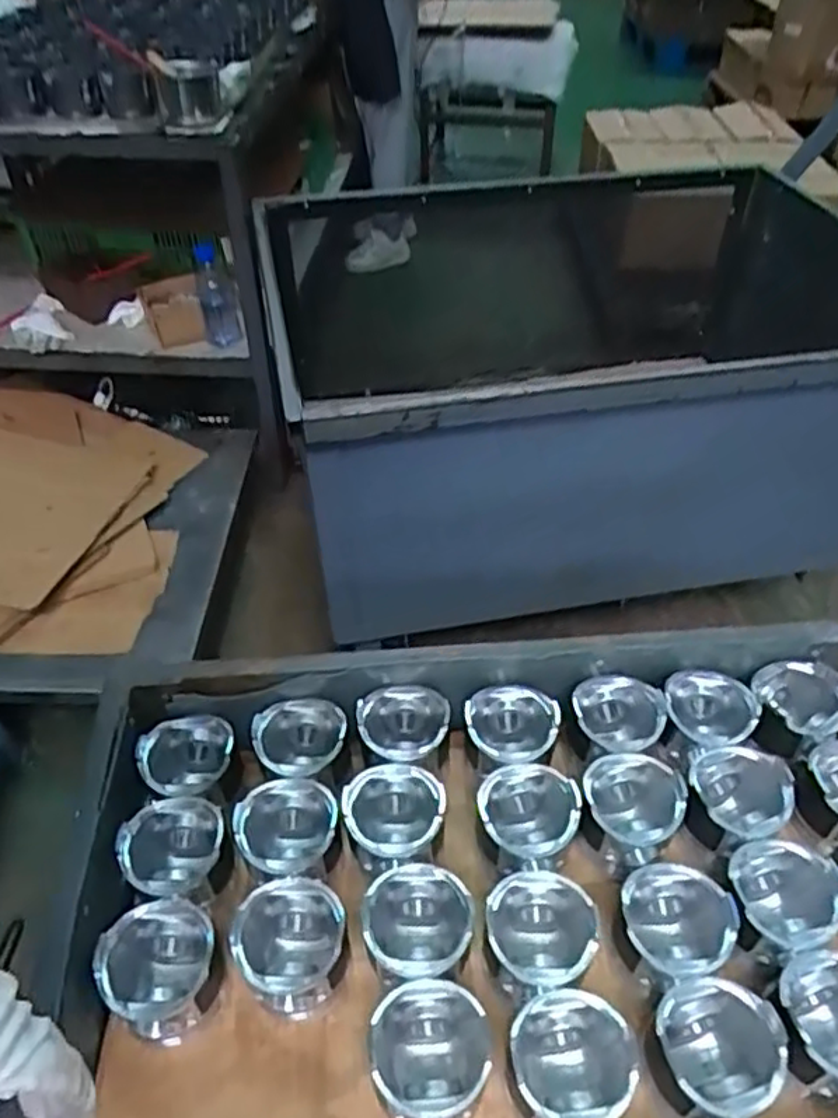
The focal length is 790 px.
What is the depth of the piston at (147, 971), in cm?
59.9
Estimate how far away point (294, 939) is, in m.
0.577
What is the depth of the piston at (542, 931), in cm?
61.7
